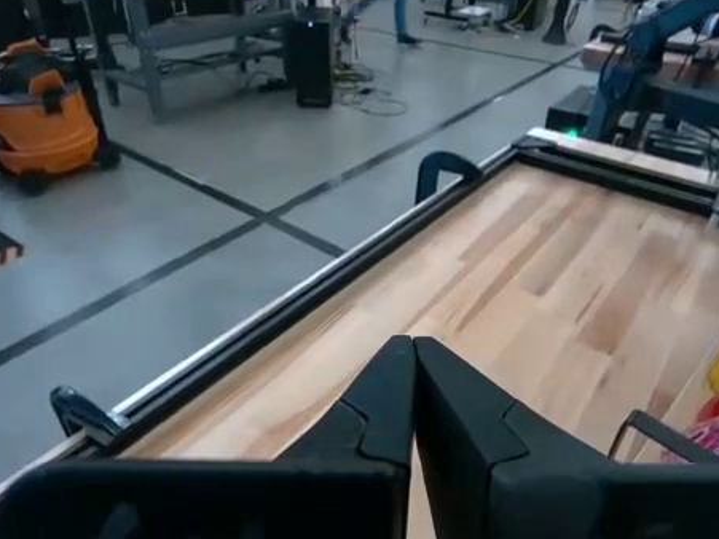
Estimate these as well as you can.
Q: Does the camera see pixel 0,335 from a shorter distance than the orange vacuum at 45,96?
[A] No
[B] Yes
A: [B] Yes
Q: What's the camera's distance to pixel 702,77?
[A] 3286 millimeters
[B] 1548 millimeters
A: [B] 1548 millimeters
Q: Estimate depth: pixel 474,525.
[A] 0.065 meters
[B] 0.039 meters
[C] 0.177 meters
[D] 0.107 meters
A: [A] 0.065 meters
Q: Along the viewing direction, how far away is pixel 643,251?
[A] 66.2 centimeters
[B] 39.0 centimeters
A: [A] 66.2 centimeters
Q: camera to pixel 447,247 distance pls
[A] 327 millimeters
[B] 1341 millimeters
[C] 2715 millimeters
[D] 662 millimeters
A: [D] 662 millimeters
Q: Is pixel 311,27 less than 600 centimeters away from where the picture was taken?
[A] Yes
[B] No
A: [A] Yes
